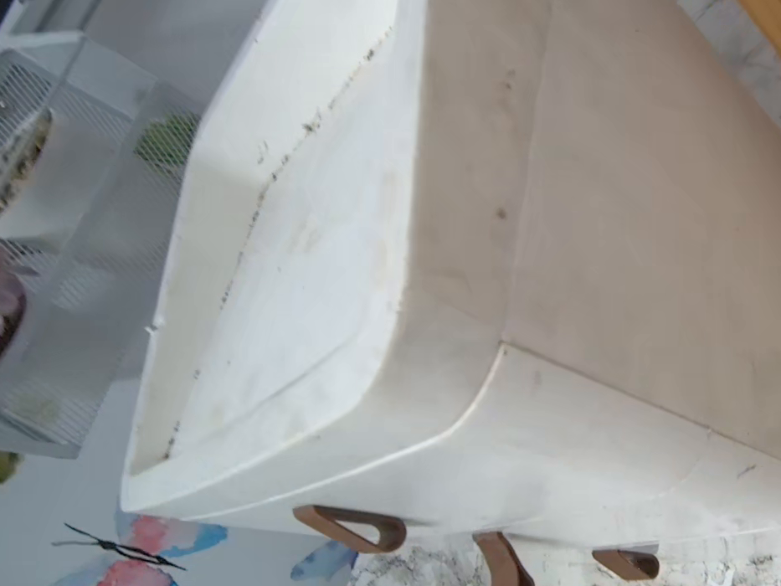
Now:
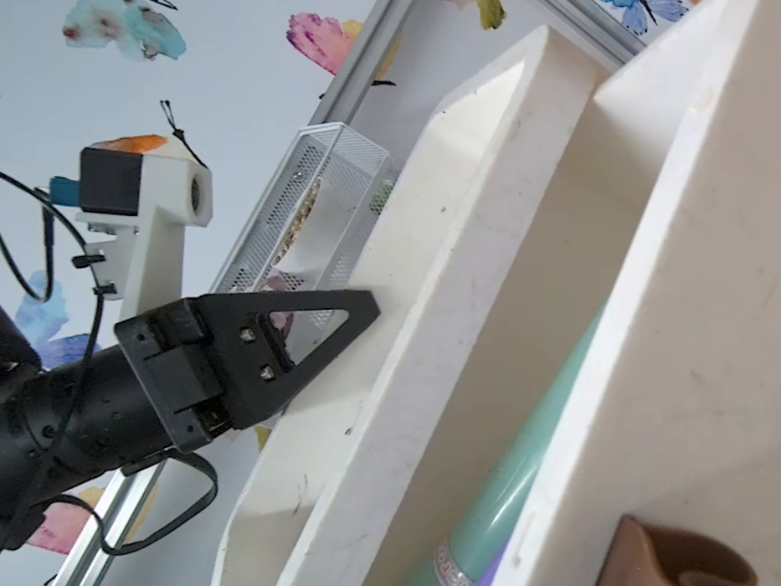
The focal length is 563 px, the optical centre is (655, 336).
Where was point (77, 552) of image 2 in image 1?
out of view
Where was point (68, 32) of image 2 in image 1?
out of view
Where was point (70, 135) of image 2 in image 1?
out of view
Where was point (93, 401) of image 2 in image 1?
moved
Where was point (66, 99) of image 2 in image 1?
out of view
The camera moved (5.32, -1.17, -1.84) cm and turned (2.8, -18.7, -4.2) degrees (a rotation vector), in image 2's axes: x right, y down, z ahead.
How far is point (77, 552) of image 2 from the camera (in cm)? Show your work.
In image 1: out of view, so can't triangulate
Depth by eye: about 54.5 cm
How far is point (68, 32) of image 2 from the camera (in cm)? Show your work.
In image 1: out of view, so can't triangulate
Depth by eye: about 57.8 cm
